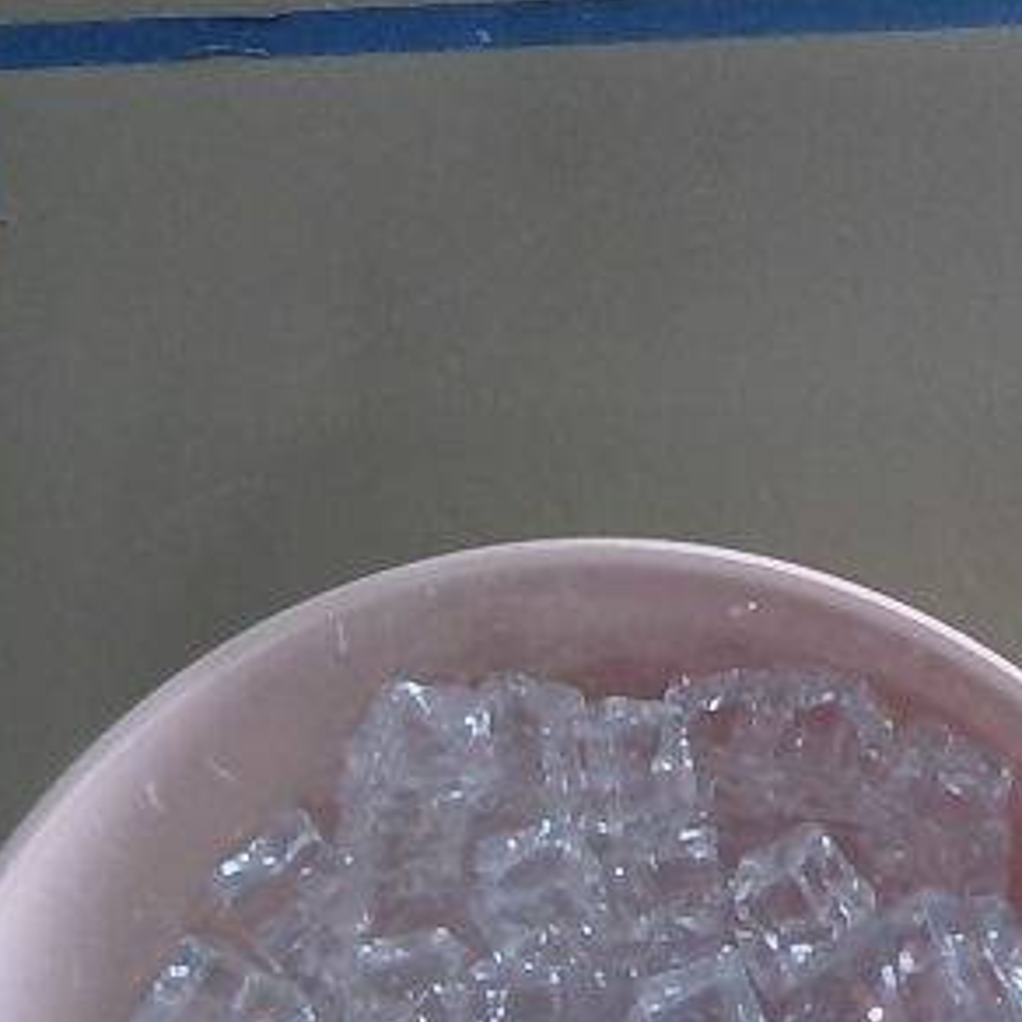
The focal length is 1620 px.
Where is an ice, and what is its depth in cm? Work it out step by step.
Location: (796, 894)
Edges: (739, 943), (848, 861)
Apparent size = sqrt((848 - 739)^2 + (943 - 861)^2) = 136 px
Actual size ≈ 2.3 cm
Depth = focal length * actual size / apparent size = 1620 * 2.3 / 136 = 27.4 cm
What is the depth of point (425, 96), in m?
0.337
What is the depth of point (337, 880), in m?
0.274
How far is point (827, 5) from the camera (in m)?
0.332
